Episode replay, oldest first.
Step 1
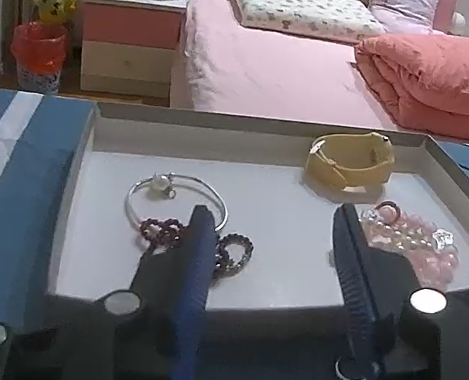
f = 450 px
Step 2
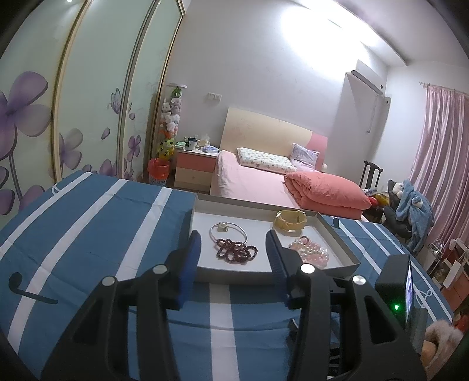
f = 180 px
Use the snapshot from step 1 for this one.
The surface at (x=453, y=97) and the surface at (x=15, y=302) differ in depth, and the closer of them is the surface at (x=15, y=302).
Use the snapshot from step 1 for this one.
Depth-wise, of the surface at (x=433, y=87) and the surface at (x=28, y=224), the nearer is the surface at (x=28, y=224).
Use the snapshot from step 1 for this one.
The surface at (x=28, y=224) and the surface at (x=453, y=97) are 119.8 cm apart.
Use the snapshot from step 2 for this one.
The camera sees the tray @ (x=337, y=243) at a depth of 35.6 cm.
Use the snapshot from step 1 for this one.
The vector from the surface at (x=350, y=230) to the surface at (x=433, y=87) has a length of 120.1 cm.
